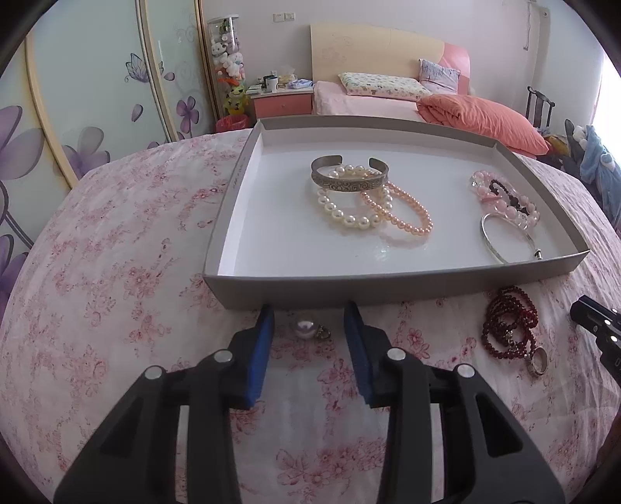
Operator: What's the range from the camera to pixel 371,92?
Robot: 132.2 centimeters.
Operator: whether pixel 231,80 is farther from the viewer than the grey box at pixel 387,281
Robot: Yes.
